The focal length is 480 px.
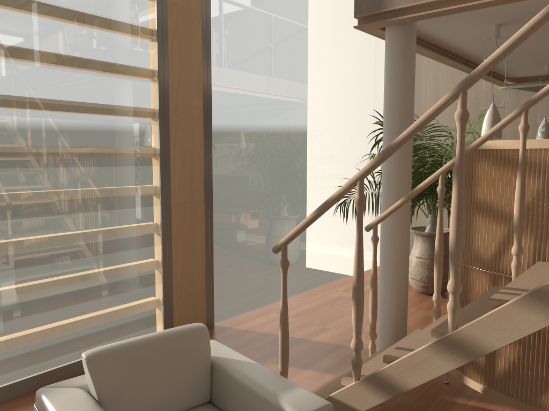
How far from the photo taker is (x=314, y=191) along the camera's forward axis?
5462mm

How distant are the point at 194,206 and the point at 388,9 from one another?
2170 mm

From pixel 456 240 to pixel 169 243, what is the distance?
8.65 feet

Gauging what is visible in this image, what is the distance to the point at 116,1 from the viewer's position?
3.40 meters

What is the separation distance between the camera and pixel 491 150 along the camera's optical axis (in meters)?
2.79

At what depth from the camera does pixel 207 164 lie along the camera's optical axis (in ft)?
13.7

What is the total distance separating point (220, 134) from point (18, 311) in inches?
84.5

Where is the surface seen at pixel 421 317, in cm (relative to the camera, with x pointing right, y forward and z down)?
(142, 459, 108)

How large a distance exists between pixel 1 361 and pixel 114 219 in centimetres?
115

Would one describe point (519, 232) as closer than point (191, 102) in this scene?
Yes

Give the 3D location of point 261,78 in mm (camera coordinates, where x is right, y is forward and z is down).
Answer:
(-123, 4647, -1244)

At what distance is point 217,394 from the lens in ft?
7.23

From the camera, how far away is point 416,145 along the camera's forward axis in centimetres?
529

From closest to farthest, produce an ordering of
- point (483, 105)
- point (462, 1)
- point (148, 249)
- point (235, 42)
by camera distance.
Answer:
point (462, 1)
point (148, 249)
point (235, 42)
point (483, 105)

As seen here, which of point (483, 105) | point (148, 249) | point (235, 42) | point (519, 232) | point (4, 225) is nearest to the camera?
point (519, 232)

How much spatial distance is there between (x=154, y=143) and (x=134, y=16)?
3.08ft

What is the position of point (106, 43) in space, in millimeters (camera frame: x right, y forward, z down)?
(-1188, 3372, -1150)

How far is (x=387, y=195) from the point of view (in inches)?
128

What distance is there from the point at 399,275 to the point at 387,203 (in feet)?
1.65

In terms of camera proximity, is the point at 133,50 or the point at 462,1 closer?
the point at 462,1

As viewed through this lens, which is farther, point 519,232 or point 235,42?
point 235,42

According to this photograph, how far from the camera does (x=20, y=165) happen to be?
9.78ft

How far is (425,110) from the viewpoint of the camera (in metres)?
6.44
